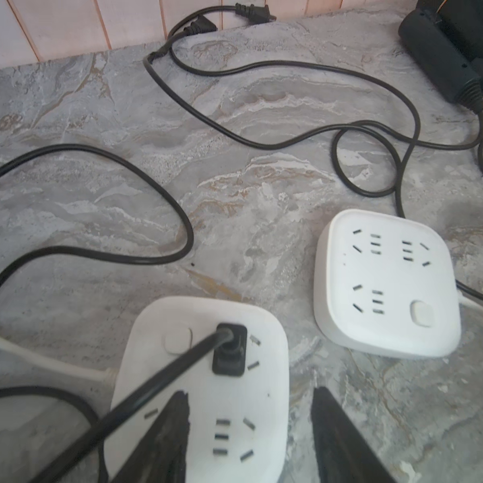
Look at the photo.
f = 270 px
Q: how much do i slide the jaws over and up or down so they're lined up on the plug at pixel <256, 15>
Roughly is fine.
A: Go 0.01 meters to the right and 0.18 meters up.
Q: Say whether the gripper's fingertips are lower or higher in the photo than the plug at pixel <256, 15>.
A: In the photo, the gripper's fingertips appear lower than the plug at pixel <256, 15>.
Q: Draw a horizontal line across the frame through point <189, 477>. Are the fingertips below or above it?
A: In the frame, the fingertips are above point <189, 477>.
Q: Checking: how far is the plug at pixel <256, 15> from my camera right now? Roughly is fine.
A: I'd estimate 0.35 meters.
